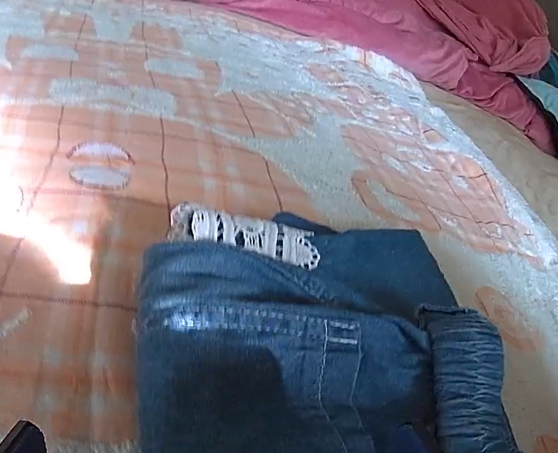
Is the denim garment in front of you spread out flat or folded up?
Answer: The denim garment is folded up.
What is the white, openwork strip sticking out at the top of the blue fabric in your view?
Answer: It is a piece of white lace or crochet trim.
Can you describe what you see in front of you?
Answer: I see a folded blue denim garment with a strip of white lace at its top, lying on an orange and white patterned bedspread. Rumpled pink fabric lies at the far right, and a bright patch of light falls on the left.
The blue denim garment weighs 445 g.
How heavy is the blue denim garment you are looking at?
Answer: 445 g
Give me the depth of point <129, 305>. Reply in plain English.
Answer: The camera sees point <129, 305> at a depth of 18.7 cm.
